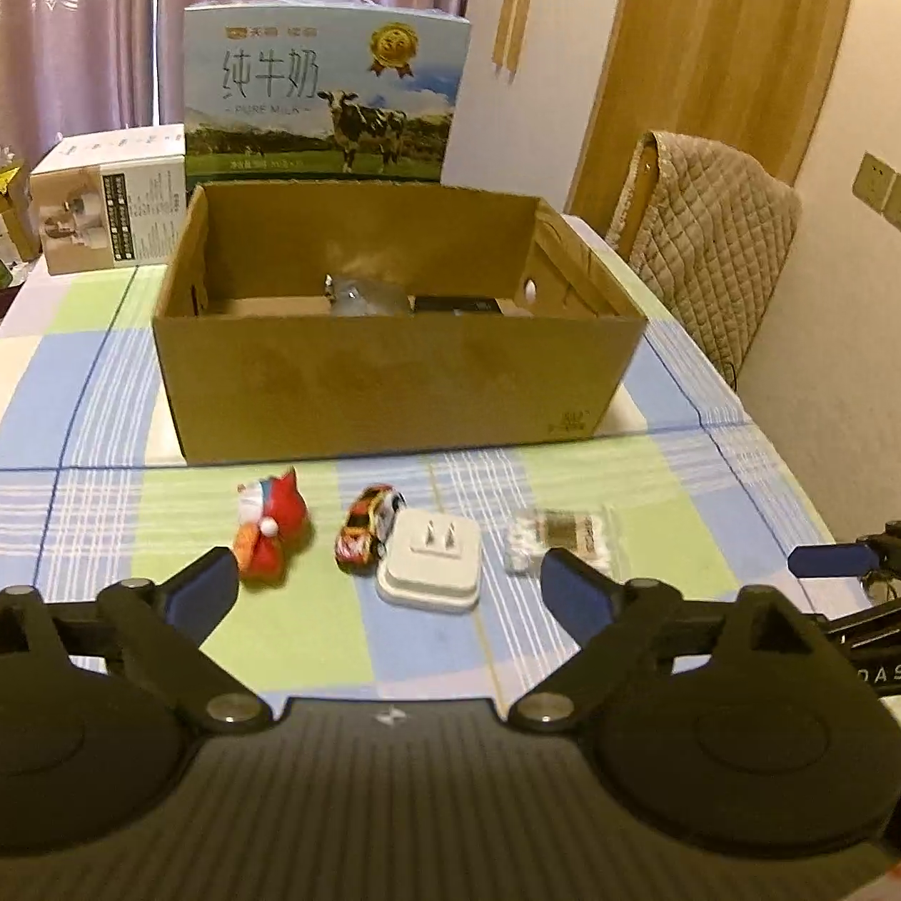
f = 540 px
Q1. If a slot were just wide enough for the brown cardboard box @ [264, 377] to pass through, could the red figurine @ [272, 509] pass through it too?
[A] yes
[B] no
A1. A

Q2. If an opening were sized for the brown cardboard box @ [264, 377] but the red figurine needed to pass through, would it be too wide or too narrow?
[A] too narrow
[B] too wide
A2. B

